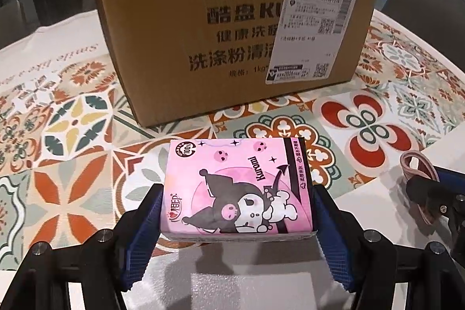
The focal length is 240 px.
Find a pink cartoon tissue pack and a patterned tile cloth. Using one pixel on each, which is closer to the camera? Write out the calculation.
Pink cartoon tissue pack: pixel (225, 189), depth ≈ 10.8 cm
Patterned tile cloth: pixel (54, 157), depth ≈ 18.0 cm
Compare the depths: 10.8 < 18.0
Answer: pink cartoon tissue pack
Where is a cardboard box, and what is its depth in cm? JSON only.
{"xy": [191, 5], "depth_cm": 14.0}
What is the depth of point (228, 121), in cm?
21.2
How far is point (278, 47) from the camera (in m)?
0.189
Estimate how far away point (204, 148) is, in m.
0.123
